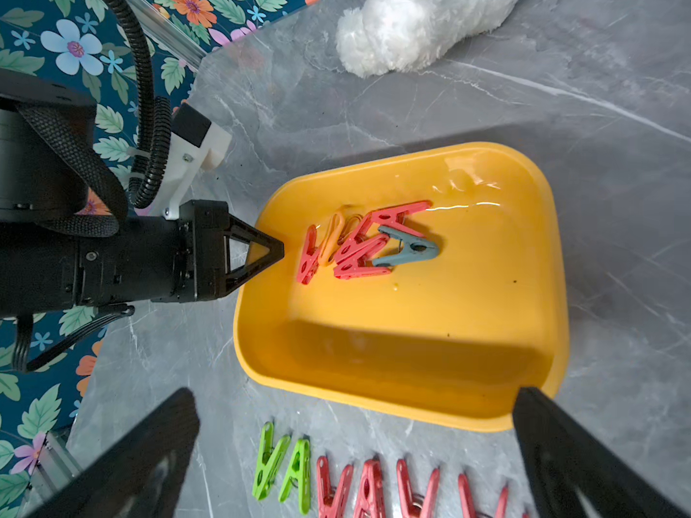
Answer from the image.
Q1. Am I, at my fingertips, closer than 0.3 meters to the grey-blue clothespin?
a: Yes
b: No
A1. a: Yes

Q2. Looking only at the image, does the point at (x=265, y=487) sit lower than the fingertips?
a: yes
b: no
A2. a: yes

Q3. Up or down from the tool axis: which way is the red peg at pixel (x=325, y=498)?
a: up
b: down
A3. b: down

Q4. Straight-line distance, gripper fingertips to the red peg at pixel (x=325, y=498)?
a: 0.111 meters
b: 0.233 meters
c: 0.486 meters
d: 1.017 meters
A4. b: 0.233 meters

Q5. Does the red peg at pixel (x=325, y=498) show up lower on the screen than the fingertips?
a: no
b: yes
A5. b: yes

